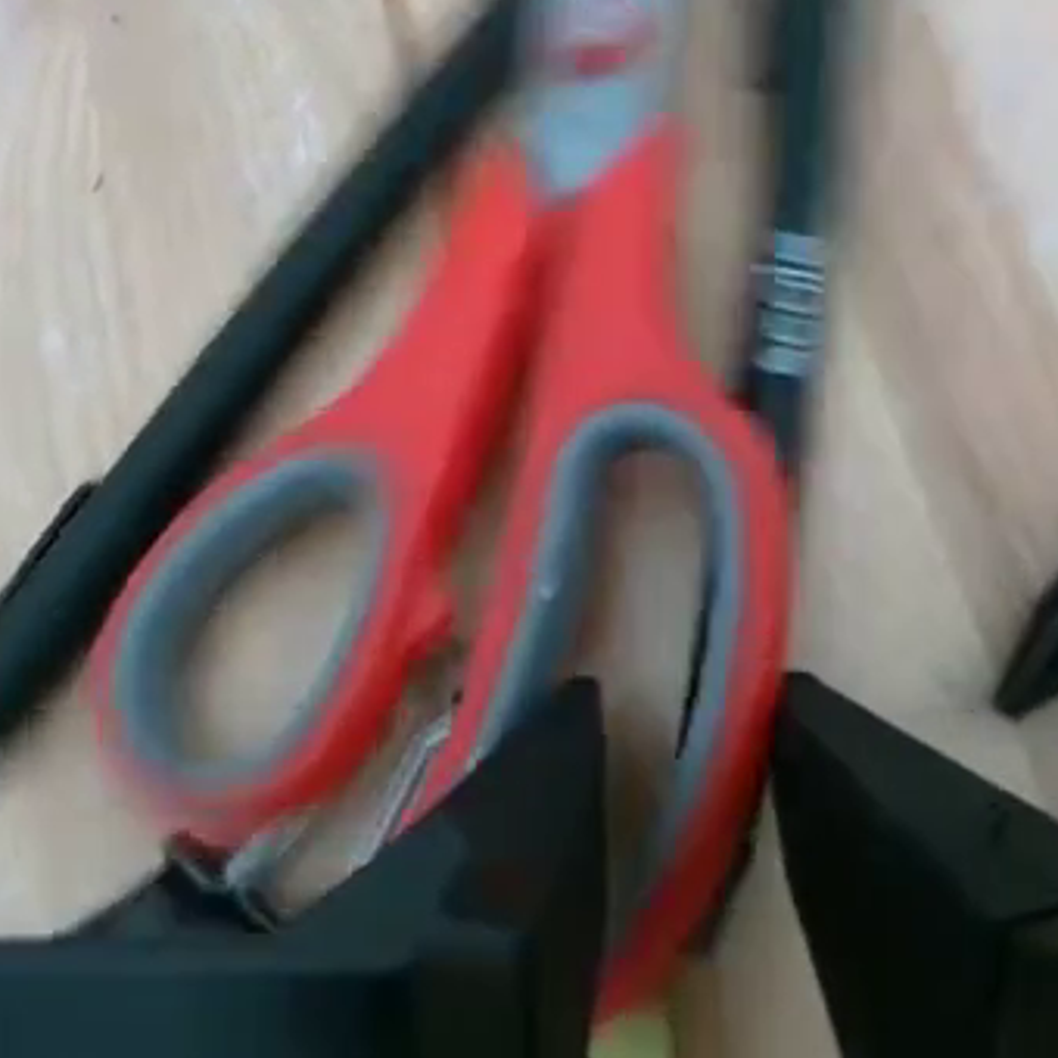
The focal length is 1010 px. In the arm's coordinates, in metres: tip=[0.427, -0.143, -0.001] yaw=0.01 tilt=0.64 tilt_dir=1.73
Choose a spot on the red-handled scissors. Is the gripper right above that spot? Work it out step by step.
Red-handled scissors: pixel (546, 303)
Spot straight below the gripper: (677, 707)
Offset right in the picture ≈ -0.013 m
Offset up in the picture ≈ 0.042 m
Picture right, in the arm's axes = (cos(yaw), sin(yaw)) = (cos(0.01), sin(0.01)) = (1.000, 0.010)
Picture up, in the arm's axes = (-sin(yaw), cos(yaw)) = (-0.010, 1.000)
Move = offset right × picture right + offset up × picture up = -0.013 × (1.000, 0.010) + 0.042 × (-0.010, 1.000) = (-0.013, 0.042) m
Goal = tip + move = (0.427, -0.143) + (-0.013, 0.042) = (0.414, -0.101) m
Length of the move = √((-0.013)² + 0.042²) = 0.044 m
Lined up (within 0.02 m)? 0.044 ≥ 0.02, so no
